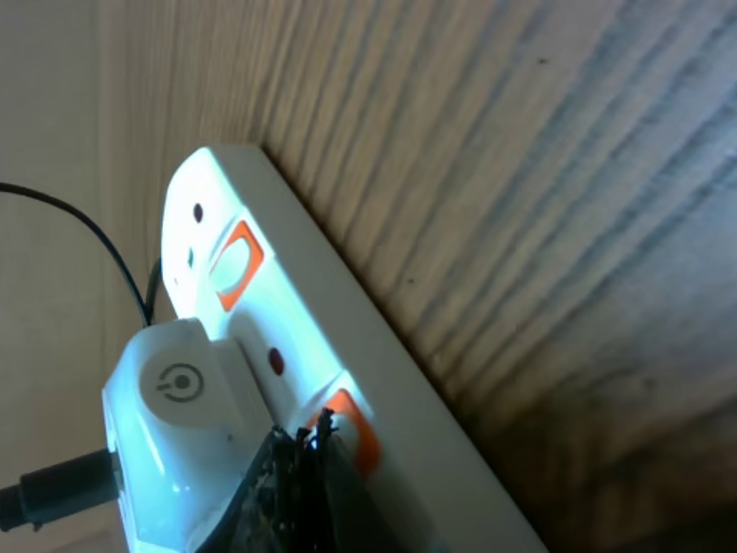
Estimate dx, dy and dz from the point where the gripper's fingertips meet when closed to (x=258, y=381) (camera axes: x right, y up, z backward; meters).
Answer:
(-0.016, 0.009, -0.024)

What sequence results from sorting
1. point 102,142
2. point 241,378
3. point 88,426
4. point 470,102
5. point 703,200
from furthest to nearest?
point 88,426, point 102,142, point 241,378, point 470,102, point 703,200

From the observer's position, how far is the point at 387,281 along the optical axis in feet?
0.387

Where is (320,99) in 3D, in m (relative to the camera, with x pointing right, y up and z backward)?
(-0.013, 0.046, -0.129)

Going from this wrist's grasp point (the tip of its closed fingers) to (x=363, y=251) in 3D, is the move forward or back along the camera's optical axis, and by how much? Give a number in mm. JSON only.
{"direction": "forward", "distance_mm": 30}

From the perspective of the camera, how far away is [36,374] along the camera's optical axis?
579 millimetres

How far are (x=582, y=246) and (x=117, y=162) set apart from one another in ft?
1.175

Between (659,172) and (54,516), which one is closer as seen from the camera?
(659,172)

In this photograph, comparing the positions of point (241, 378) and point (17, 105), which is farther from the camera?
point (17, 105)

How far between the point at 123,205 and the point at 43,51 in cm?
12.1

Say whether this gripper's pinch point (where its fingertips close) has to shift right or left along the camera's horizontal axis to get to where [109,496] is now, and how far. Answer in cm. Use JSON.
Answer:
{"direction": "left", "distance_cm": 4.7}

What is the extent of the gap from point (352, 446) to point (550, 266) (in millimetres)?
51

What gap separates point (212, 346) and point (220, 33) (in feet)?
0.396

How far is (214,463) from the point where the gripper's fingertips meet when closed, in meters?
0.020

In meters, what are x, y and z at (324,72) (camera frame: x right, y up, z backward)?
(-0.011, 0.052, -0.126)

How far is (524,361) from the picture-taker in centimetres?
9.1

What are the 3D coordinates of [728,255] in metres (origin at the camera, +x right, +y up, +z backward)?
(0.044, 0.003, -0.066)

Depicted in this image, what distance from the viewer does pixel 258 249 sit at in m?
0.125

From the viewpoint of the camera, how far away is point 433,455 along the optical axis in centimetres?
9.7

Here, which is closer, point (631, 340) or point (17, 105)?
point (631, 340)

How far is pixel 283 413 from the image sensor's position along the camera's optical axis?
0.112 m

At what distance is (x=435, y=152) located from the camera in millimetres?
100

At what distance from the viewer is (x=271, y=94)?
5.87 inches

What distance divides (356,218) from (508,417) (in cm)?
5.7

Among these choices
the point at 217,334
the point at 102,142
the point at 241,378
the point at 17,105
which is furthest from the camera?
the point at 102,142

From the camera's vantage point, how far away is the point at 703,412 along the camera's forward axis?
71 millimetres

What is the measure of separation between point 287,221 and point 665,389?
9.1cm
